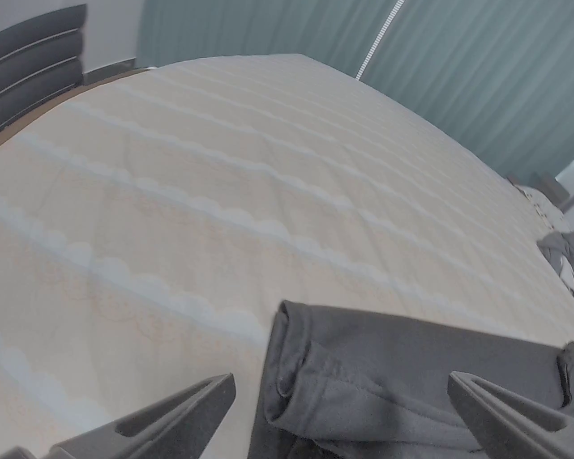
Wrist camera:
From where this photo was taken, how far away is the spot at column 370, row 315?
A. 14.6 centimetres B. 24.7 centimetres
A.

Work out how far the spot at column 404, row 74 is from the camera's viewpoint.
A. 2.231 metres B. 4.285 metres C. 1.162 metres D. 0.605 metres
C.

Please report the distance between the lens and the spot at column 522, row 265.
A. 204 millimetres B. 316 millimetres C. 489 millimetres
B.

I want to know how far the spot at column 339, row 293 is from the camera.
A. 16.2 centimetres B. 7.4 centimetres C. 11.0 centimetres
A.

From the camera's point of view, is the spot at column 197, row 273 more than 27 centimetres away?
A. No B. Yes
A.

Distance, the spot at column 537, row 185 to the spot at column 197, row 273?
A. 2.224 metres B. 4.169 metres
A.

